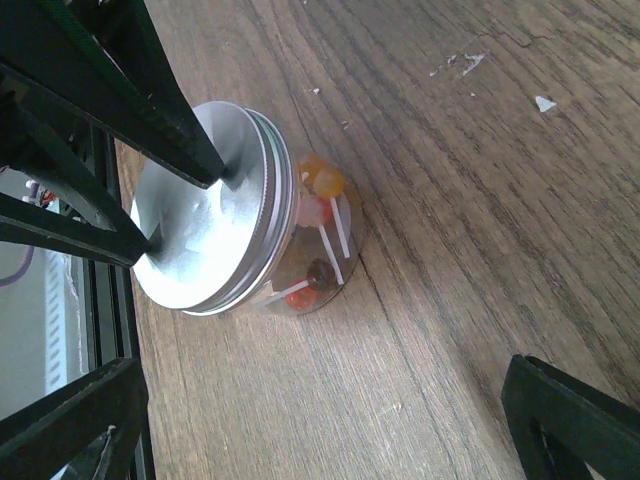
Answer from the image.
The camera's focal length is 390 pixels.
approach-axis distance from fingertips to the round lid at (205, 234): 54 millimeters
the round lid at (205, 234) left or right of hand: left
